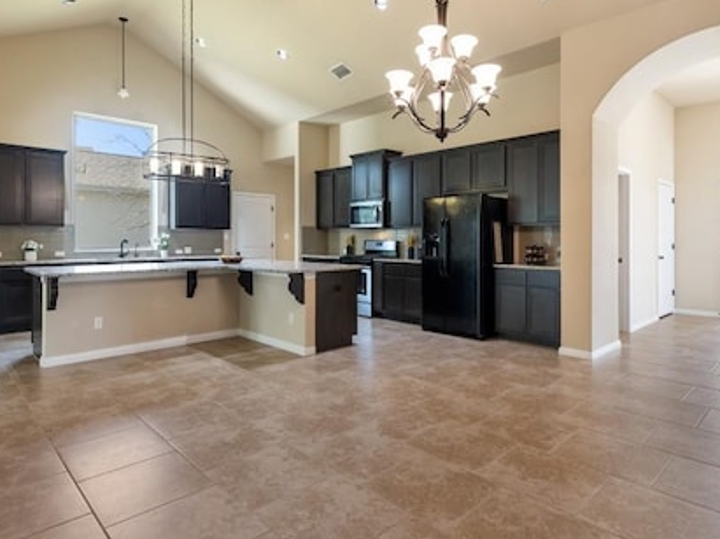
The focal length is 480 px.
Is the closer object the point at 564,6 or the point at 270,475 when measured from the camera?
the point at 270,475

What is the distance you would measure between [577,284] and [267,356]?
331 cm

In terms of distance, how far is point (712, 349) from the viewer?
207 inches

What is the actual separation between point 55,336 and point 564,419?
4.59m

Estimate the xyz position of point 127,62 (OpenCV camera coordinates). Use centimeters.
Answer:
(-377, -338, 759)

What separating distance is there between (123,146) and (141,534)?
7038 millimetres

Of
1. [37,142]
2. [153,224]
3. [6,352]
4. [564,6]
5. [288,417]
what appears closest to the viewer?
[288,417]

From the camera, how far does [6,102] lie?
6.50 m

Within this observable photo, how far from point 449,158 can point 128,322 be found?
450cm

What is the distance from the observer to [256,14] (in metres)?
6.03

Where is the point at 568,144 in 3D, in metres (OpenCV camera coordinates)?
(2.19, -1.32, 4.87)

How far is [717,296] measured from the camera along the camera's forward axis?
7353mm

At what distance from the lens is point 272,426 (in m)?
3.27

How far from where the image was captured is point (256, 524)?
7.17ft

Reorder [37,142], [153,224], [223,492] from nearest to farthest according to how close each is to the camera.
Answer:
[223,492] → [37,142] → [153,224]

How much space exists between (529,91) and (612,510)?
505 centimetres

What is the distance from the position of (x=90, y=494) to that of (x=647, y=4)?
551 centimetres

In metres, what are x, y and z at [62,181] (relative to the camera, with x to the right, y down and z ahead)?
(-4.27, -1.29, 6.86)

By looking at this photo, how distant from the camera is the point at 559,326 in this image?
5.26m

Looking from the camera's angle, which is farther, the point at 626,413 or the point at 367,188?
the point at 367,188

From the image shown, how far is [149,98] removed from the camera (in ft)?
25.9

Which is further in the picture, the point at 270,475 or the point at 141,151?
the point at 141,151

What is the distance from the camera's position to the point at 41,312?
471 cm
